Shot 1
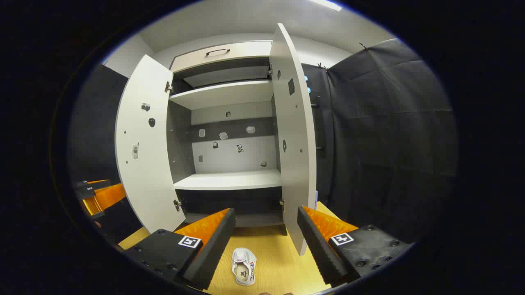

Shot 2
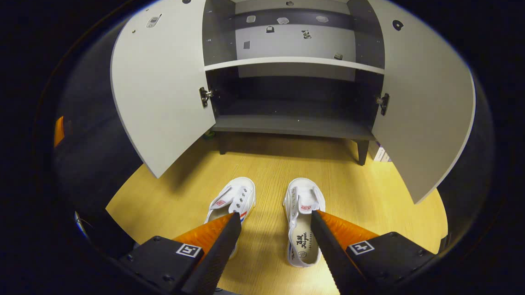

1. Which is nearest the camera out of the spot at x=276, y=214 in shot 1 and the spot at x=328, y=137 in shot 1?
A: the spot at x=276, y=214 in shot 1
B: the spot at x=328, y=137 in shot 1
A
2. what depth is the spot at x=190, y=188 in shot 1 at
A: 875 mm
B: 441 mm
B
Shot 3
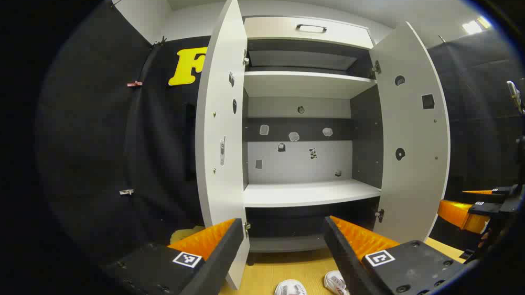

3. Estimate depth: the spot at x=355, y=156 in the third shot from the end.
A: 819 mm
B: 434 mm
A
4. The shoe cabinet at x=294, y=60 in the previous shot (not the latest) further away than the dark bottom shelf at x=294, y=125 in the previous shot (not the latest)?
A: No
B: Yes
A
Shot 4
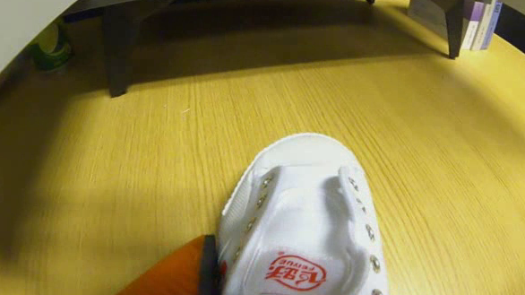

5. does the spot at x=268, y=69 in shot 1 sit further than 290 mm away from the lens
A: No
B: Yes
B
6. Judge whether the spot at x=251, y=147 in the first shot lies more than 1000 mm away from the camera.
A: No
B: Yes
A
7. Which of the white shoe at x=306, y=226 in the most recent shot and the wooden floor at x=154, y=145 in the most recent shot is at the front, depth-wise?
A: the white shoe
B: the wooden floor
A
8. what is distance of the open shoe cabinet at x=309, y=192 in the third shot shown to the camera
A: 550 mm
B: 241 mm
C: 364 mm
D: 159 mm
A
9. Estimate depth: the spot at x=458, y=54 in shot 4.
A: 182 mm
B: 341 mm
B
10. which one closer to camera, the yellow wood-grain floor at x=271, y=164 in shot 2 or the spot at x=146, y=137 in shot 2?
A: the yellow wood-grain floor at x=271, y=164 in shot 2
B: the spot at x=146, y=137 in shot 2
B
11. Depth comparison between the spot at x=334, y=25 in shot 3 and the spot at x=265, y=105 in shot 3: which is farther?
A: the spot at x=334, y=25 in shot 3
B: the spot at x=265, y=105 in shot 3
B
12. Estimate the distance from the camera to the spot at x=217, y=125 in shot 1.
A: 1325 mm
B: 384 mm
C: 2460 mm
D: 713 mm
D
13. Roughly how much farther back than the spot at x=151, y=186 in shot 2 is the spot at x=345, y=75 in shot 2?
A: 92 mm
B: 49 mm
A
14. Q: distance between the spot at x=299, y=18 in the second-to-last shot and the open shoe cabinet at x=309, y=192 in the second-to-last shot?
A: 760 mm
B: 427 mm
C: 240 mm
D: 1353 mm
A
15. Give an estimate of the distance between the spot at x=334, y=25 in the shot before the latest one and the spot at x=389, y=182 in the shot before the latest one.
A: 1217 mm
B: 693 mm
B
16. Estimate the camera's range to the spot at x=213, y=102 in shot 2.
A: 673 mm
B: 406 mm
B
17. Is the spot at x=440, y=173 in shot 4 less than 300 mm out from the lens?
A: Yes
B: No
A
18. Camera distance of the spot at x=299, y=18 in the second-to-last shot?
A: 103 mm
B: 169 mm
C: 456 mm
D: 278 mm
C
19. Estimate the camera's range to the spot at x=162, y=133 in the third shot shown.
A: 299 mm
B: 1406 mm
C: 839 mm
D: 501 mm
C
